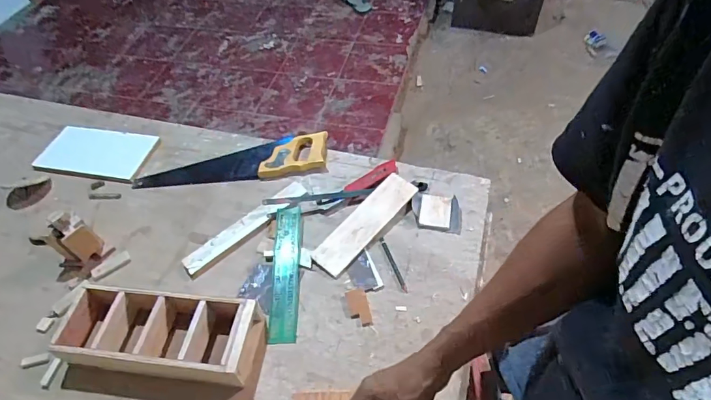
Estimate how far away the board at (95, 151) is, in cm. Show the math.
Opposite edges: (32, 165), (159, 138)
Real size ≈ 28.9 cm
Size in the image = √((159 − 32)² + (165 − 138)²) = 130 px
Focal length ≈ 430 px
Distance from the camera = focal length × real size ÷ size in the image = 430 × 28.9 ÷ 130 = 95.6 cm
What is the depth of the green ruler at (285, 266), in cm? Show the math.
Opposite edges: (291, 205), (281, 343)
Real size ≈ 24.1 cm
Size in the image = √((291 − 281)² + (343 − 205)²) = 138 px
Distance from the camera = focal length × real size ÷ size in the image = 430 × 24.1 ÷ 138 = 75.1 cm
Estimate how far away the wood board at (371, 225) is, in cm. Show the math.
Opposite edges: (321, 267), (408, 181)
Real size ≈ 22.3 cm
Size in the image = √((408 − 321)² + (267 − 181)²) = 122 px
Distance from the camera = focal length × real size ÷ size in the image = 430 × 22.3 ÷ 122 = 78.6 cm
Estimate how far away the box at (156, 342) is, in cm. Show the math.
Opposite edges: (62, 320), (258, 344)
Real size ≈ 30.2 cm
Size in the image = √((258 − 62)² + (344 − 320)²) = 197 px
Distance from the camera = focal length × real size ÷ size in the image = 430 × 30.2 ÷ 197 = 65.9 cm
